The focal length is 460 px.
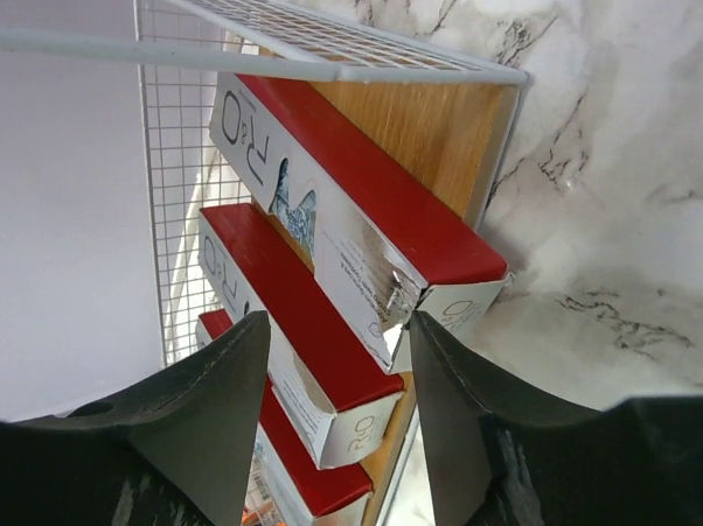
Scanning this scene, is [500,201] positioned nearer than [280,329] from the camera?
Yes

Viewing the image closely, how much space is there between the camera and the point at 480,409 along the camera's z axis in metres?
0.071

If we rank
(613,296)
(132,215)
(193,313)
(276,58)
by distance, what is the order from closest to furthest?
(276,58) → (613,296) → (132,215) → (193,313)

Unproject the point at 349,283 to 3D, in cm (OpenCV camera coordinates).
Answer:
(-0.1, 0.8, 17.3)

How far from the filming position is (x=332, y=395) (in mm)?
211

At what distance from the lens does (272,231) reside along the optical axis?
0.309m

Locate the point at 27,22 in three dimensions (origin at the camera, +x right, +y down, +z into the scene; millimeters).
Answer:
(-211, -157, 298)

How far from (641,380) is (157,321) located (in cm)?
74.3

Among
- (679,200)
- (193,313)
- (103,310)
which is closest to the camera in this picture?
(679,200)

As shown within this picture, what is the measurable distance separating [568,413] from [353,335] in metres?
0.181

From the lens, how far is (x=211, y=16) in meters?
0.166

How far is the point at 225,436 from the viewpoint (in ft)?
0.332

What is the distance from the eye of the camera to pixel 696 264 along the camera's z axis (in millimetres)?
127

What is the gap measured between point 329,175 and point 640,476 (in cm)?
15.1

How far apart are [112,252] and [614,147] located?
553 millimetres

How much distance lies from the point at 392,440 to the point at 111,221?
0.410 m

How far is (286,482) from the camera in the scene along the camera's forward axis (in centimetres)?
27.2

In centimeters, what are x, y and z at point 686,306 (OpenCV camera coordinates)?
(9.7, 1.3, 13.1)

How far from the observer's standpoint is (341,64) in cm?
11.5

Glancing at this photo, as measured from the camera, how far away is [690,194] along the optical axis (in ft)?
0.408

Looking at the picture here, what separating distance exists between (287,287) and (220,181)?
20.0 centimetres

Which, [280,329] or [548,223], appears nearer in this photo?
[548,223]

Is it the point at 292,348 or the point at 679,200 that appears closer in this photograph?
the point at 679,200
